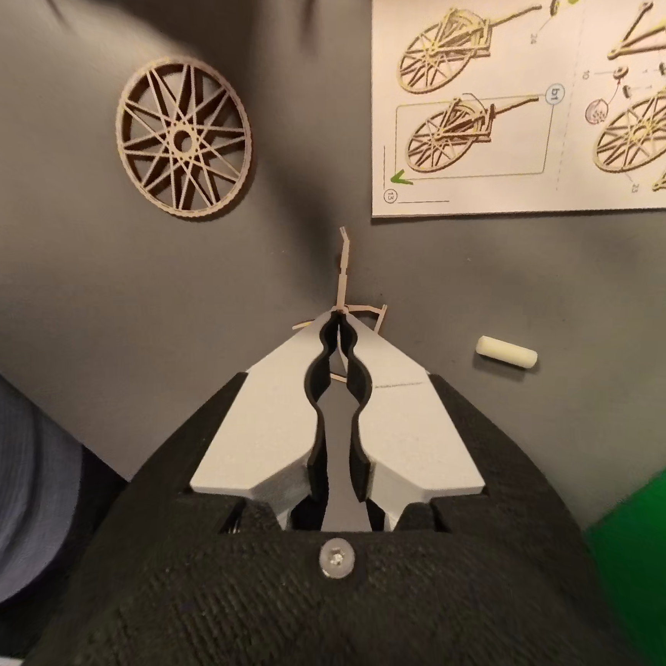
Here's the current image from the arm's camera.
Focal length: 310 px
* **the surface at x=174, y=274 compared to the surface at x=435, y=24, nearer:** The surface at x=435, y=24
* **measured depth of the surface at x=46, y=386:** 20 cm
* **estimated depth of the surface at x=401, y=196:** 15 cm
